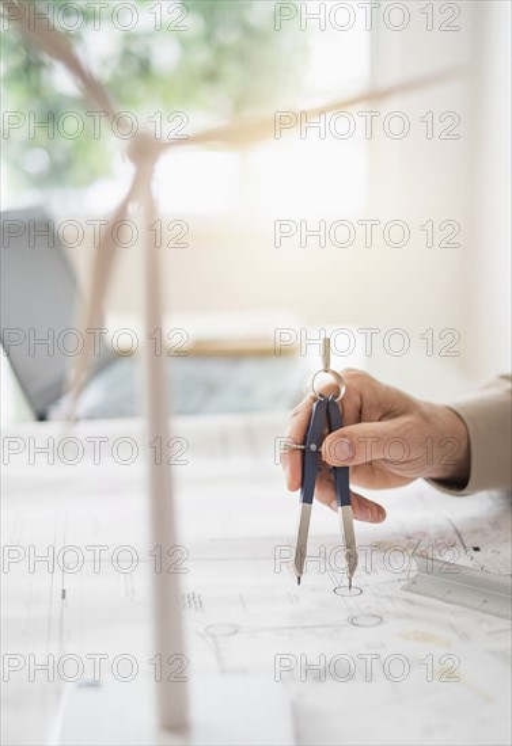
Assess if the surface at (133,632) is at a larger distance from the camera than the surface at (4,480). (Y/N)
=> N.
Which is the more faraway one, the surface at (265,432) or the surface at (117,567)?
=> Between the surface at (265,432) and the surface at (117,567), the more distant from the lens is the surface at (265,432).
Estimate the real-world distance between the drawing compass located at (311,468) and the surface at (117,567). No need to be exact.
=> Taking depth into account, the drawing compass located at (311,468) and the surface at (117,567) are 151 mm apart.
